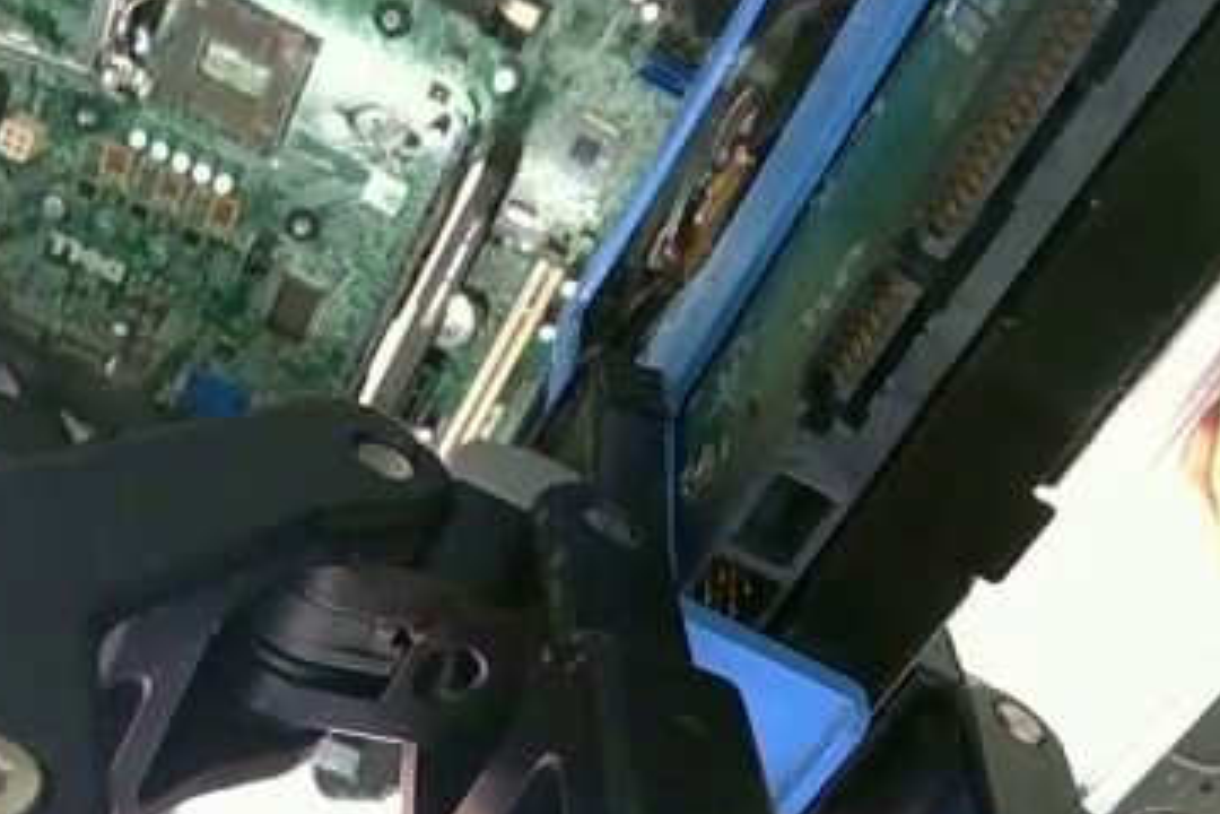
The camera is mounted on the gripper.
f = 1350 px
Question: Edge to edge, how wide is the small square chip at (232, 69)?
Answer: 0.040 metres.

